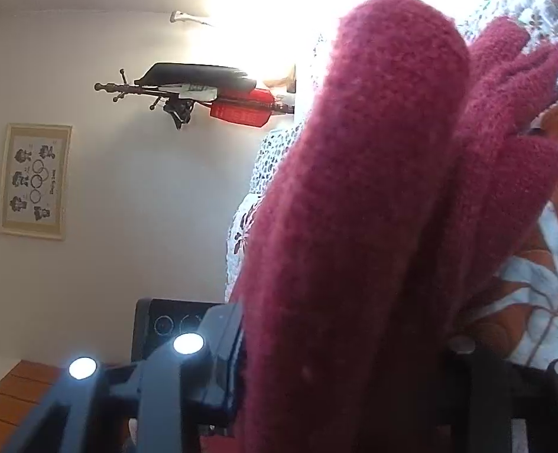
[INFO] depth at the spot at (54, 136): 239 centimeters
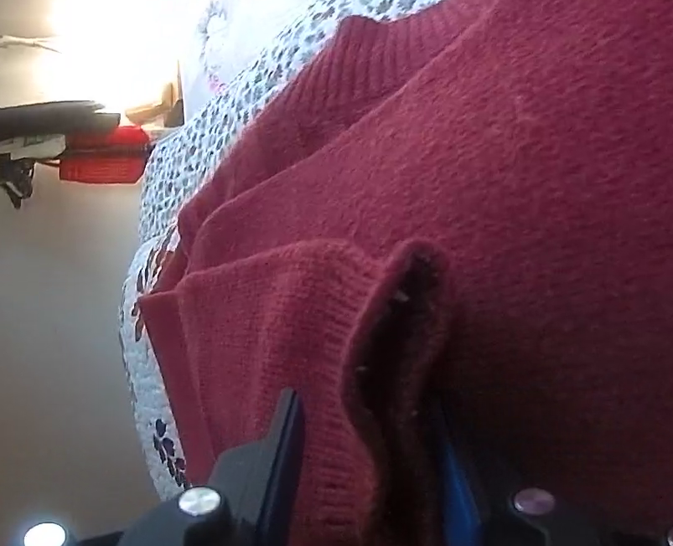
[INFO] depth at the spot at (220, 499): 8 centimeters
